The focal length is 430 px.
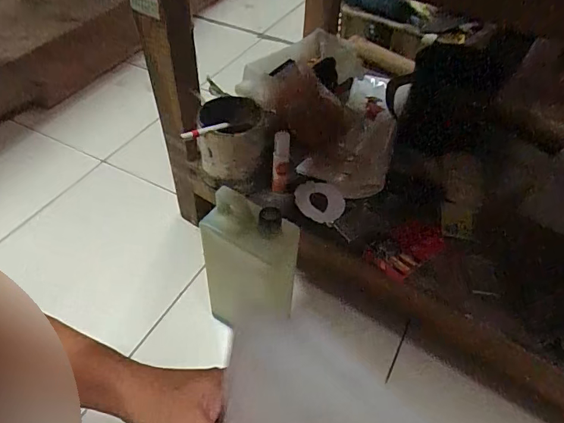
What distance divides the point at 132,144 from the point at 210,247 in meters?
0.433

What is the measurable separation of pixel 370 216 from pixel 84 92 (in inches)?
33.59

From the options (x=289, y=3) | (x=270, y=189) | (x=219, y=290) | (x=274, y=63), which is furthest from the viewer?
(x=289, y=3)

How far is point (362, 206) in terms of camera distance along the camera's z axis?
0.573 m

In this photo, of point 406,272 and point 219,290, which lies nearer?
point 406,272

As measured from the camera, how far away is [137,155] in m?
0.806

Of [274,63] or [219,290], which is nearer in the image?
[219,290]

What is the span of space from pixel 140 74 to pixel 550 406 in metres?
0.964

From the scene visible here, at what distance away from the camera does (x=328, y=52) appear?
0.786 m

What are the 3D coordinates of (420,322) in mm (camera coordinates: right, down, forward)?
(162, 130, 499)

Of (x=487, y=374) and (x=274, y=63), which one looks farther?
(x=274, y=63)

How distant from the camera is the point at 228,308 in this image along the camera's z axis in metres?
0.548

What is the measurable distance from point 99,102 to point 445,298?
939mm

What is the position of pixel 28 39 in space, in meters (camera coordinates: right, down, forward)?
(-0.679, -0.461, 1.160)

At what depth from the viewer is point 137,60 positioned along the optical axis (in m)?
0.964

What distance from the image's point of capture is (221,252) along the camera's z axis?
46.4 cm

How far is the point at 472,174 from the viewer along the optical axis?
0.551 meters

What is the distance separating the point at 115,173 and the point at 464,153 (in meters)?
0.616

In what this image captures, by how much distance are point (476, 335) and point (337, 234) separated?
192 mm

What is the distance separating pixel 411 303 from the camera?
486 mm

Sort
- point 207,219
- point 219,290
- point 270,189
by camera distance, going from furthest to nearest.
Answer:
point 270,189 → point 219,290 → point 207,219

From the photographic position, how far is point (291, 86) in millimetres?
685

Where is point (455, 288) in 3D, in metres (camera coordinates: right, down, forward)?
(0.192, 0.085, 0.476)
